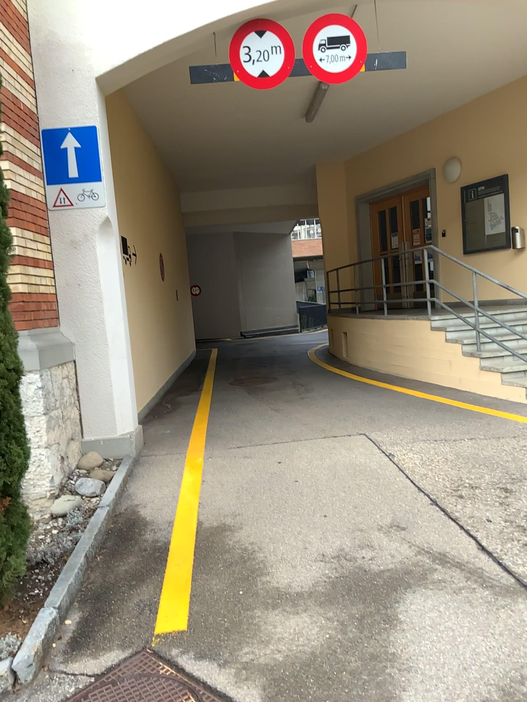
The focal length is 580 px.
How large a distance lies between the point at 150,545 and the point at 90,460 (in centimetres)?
155

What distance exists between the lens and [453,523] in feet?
11.6

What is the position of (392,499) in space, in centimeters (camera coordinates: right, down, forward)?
(89, 107, 401)

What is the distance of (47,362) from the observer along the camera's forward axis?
188 inches

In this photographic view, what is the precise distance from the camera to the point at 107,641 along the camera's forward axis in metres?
2.71

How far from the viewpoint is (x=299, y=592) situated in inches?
117

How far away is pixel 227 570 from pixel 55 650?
3.16 ft

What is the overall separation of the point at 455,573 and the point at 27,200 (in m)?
3.93

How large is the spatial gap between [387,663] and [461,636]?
0.37 m

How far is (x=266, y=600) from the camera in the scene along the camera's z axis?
9.59 ft

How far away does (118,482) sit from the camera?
459 centimetres

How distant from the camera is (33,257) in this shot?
4.61 meters

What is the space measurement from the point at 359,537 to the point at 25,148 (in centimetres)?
365

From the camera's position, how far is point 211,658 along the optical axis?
8.25 ft

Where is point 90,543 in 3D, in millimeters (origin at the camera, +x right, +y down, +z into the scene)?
(-1069, 1244, 3635)

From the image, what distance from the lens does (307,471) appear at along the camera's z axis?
4672mm

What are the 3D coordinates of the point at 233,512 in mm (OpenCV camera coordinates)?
(-199, 1165, 4012)
